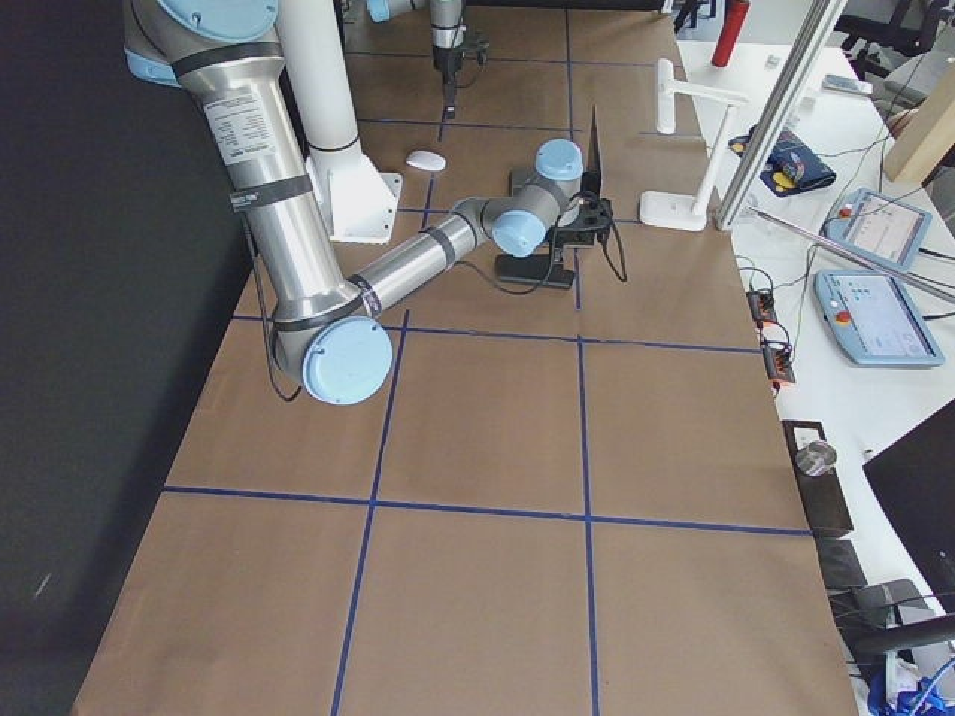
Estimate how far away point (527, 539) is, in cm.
98.7
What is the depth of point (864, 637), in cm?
96.9
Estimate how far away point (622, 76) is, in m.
1.88
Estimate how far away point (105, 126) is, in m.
0.90
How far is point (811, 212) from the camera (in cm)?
161.5
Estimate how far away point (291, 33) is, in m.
1.06
